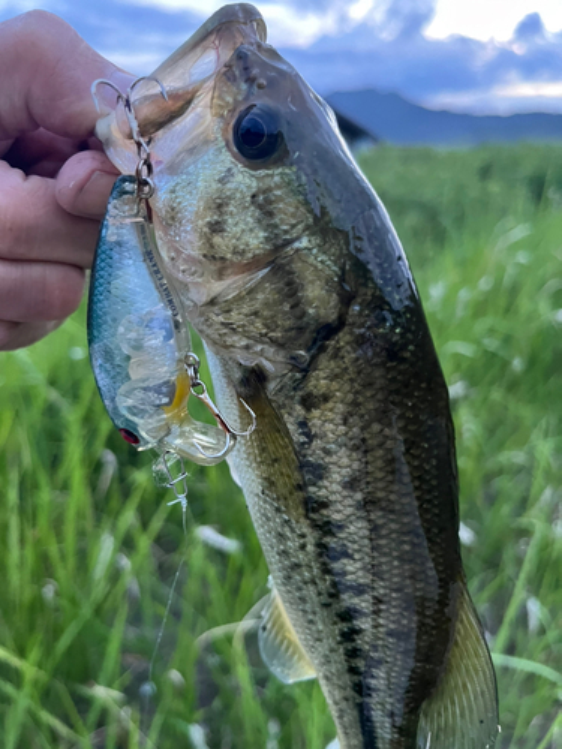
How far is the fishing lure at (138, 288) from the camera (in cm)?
13.1
